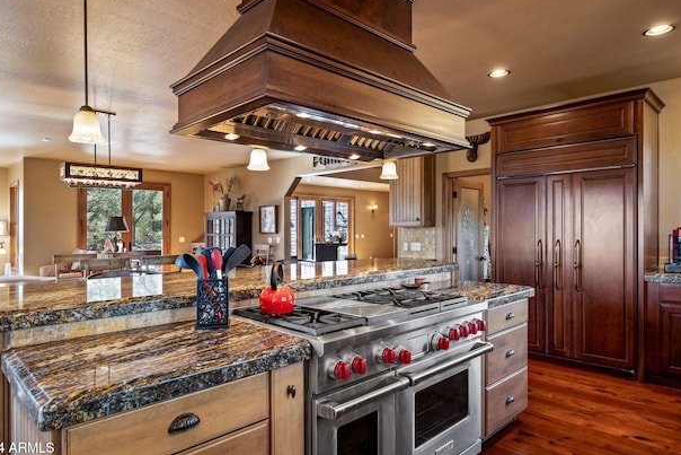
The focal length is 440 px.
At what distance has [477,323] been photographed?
90.0 inches

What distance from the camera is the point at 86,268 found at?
4945 mm

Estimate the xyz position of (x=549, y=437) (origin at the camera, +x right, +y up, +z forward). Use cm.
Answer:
(126, -127, 266)

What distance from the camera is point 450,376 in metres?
2.09

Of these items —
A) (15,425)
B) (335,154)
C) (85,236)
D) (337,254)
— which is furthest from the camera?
(337,254)

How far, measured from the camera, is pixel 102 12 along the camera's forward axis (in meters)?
2.63

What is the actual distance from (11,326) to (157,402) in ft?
2.24

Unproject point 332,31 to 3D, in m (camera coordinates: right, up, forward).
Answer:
(-0.04, 0.81, 1.80)

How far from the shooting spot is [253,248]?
29.7 feet

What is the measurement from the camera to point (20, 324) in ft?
4.71

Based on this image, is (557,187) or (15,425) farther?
(557,187)

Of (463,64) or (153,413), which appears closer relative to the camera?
(153,413)

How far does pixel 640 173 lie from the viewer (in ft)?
11.7

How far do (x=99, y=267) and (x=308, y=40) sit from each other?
15.4 ft

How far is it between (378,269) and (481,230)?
3.66m

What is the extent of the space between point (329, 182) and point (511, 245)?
651 centimetres

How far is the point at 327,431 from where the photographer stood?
1.52 metres

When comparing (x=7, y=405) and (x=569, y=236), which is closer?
(x=7, y=405)

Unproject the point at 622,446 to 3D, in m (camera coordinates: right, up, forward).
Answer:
(1.64, -1.27, 2.55)

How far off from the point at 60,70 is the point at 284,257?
5.18 metres

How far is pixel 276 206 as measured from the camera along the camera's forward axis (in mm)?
8475

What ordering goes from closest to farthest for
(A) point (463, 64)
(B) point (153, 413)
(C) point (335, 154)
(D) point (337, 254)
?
(B) point (153, 413), (C) point (335, 154), (A) point (463, 64), (D) point (337, 254)

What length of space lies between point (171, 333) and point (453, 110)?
168 centimetres
